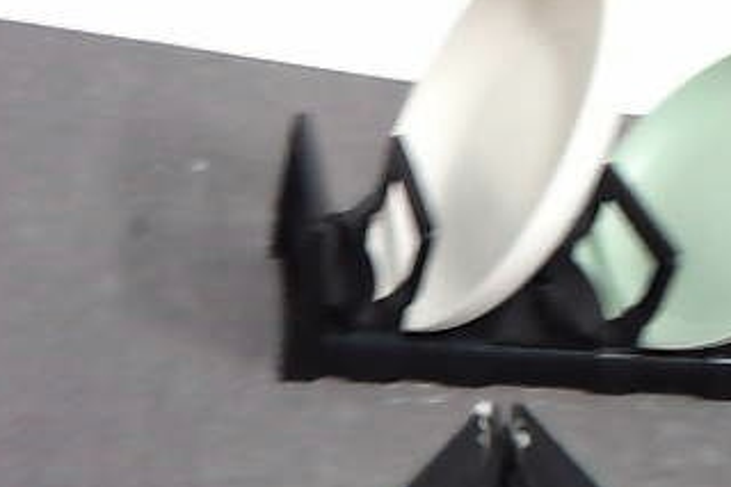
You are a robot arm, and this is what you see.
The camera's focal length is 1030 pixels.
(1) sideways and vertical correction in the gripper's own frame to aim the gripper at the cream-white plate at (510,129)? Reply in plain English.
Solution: Shift 0.4 cm right and 5.8 cm down.
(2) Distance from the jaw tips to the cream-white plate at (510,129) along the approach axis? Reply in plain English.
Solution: 37.4 cm from the fingertips.
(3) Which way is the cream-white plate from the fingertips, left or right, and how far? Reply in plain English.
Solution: Should be 0.4 cm right.
